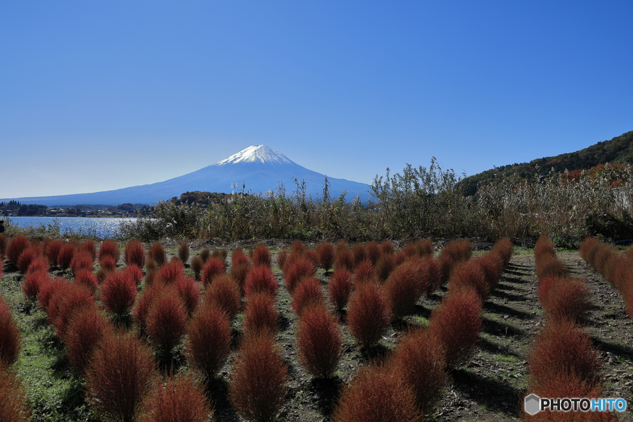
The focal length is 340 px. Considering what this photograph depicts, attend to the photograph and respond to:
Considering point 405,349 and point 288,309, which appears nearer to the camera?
point 405,349

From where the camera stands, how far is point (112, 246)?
8250mm

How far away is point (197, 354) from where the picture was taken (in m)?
2.86

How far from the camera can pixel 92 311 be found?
3131 millimetres

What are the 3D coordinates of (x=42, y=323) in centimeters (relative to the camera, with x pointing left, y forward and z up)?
(351, 435, -144)

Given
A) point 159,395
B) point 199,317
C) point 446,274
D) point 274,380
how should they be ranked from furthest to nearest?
point 446,274
point 199,317
point 274,380
point 159,395

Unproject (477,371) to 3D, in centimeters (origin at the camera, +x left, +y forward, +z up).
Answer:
(-144, 304, -144)

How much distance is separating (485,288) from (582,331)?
1.89 metres

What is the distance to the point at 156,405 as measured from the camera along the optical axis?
1.76 m

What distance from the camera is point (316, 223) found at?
12.3 meters

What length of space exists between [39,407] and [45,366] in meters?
0.74

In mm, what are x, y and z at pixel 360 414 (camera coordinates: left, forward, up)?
(-229, 1785, -1073)

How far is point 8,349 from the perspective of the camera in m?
2.96

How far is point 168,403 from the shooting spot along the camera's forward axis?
176cm

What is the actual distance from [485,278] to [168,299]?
4.19m

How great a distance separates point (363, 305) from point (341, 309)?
1467mm

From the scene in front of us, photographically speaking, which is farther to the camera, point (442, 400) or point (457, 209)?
point (457, 209)

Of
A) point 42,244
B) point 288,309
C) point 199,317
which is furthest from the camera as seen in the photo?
point 42,244

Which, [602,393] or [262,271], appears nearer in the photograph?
[602,393]

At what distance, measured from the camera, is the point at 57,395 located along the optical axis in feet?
8.91

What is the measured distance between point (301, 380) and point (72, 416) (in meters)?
1.75

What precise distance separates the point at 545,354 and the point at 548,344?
82mm

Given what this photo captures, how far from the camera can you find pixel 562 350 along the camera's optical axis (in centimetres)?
235
